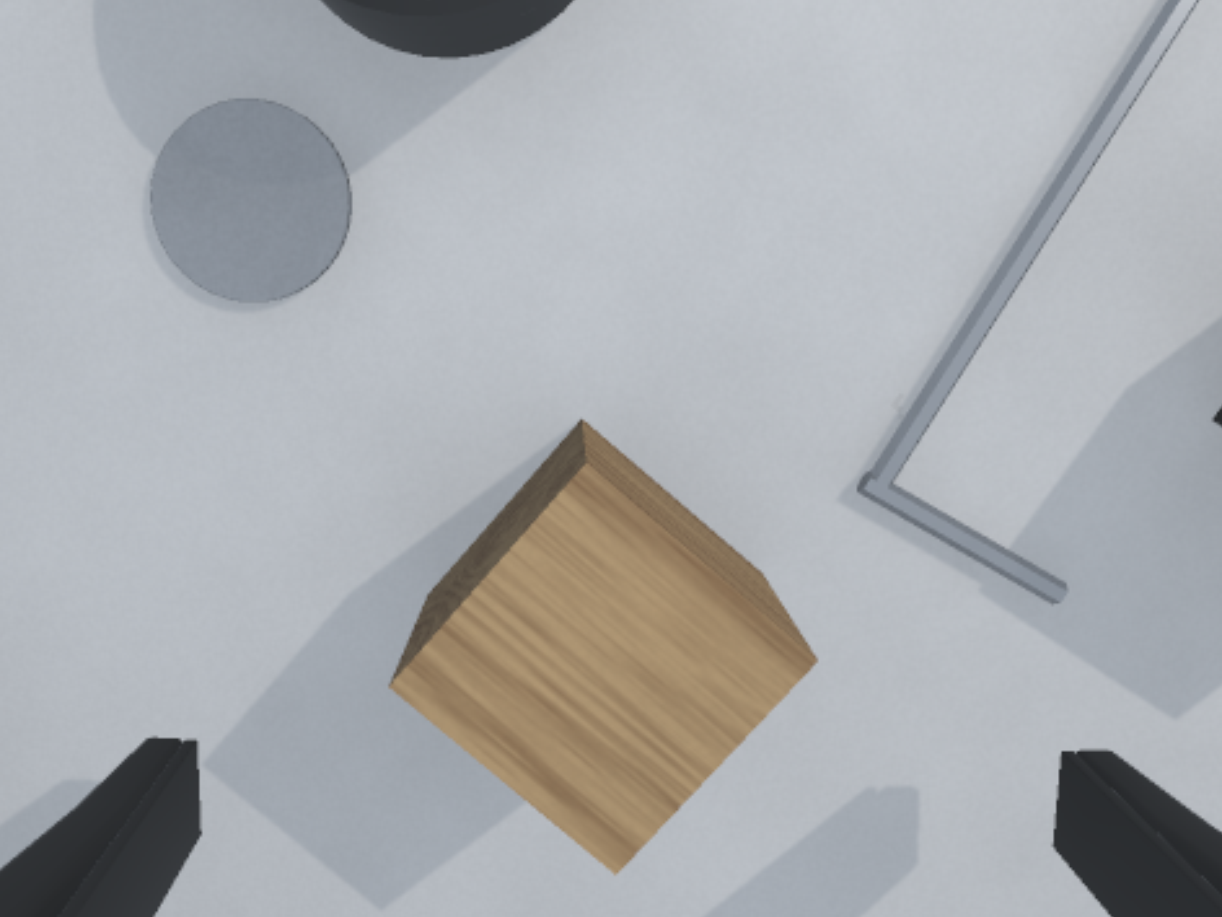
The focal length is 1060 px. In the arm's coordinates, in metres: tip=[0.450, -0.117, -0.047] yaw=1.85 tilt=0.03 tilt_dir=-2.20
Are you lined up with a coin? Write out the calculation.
Coin: pixel (252, 200)
Where the gripper would land: (617, 724)
Gap right in the image ≈ -0.048 m
Gap up in the image ≈ 0.069 m
Image right, in the arm's axes = (cos(yaw), sin(yaw)) = (cos(1.85), sin(1.85)) = (-0.276, 0.961)
Image up, in the arm's axes = (-sin(yaw), cos(yaw)) = (-0.961, -0.276)
Move = gap right × image right + gap up × image up = -0.048 × (-0.276, 0.961) + 0.069 × (-0.961, -0.276) = (-0.053, -0.065) m
New position = tip + move = (0.450, -0.117) + (-0.053, -0.065) = (0.397, -0.182) m
Length of the move = √((-0.053)² + (-0.065)²) = 0.084 m
Lined up (within 0.02 m)? 0.084 ≥ 0.02, so no
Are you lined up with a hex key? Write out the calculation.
Hex key: pixel (1016, 270)
Where the gripper would land: (617, 724)
Gap right in the image ≈ 0.047 m
Gap up in the image ≈ 0.061 m
Image right, in the arm's axes = (cos(yaw), sin(yaw)) = (cos(1.85), sin(1.85)) = (-0.276, 0.961)
Image up, in the arm's axes = (-sin(yaw), cos(yaw)) = (-0.961, -0.276)
Move = gap right × image right + gap up × image up = 0.047 × (-0.276, 0.961) + 0.061 × (-0.961, -0.276) = (-0.072, 0.028) m
New position = tip + move = (0.450, -0.117) + (-0.072, 0.028) = (0.378, -0.089) m
Length of the move = √((-0.072)² + 0.028²) = 0.077 m
Lined up (within 0.02 m)? 0.077 ≥ 0.02, so no
